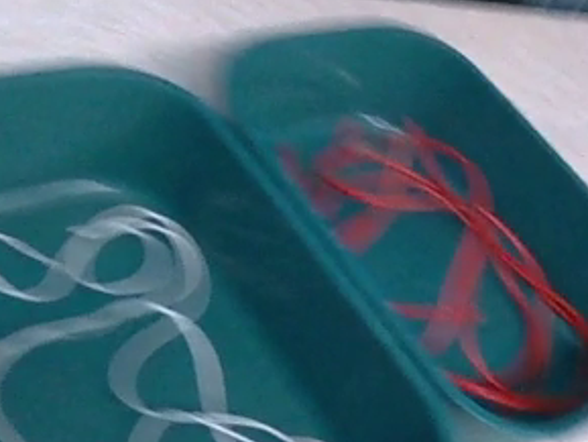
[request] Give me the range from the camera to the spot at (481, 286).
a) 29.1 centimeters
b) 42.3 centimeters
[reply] b) 42.3 centimeters
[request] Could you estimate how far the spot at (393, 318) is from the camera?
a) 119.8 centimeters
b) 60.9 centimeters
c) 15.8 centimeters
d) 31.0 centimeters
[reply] d) 31.0 centimeters
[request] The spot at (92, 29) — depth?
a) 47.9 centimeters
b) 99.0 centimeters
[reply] a) 47.9 centimeters
